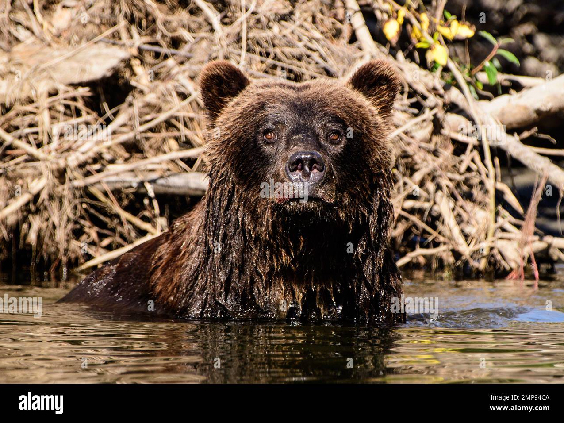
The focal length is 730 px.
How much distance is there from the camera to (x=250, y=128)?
18.5 ft

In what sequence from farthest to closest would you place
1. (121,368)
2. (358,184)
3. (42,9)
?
(42,9) > (358,184) > (121,368)

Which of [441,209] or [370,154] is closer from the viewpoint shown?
[370,154]

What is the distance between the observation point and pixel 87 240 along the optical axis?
9.83m

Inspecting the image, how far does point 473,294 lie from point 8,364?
5.13 m

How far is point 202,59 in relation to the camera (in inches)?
394

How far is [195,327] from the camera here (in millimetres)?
5318

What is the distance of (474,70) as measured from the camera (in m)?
10.3

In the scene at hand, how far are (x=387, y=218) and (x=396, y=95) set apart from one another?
1.17 m

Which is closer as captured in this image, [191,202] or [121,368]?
[121,368]

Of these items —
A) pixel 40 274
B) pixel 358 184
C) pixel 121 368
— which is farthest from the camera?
pixel 40 274

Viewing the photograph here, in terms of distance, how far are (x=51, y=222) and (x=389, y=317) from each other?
5.31 m

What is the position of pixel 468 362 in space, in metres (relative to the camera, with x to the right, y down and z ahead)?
(1.08, 0.87, 4.22)

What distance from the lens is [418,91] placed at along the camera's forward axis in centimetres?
1012

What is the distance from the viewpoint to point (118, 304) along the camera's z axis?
6383 mm

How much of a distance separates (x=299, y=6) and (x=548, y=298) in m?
5.58

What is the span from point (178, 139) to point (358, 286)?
17.5 ft

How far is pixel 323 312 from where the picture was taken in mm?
5659

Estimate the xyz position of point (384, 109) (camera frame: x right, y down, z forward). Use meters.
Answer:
(0.87, -0.87, 6.20)

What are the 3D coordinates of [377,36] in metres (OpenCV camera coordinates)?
(1.46, -2.67, 11.14)

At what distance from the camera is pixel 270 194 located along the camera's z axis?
5301 mm

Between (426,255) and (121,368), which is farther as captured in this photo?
(426,255)

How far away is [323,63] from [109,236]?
12.6 ft
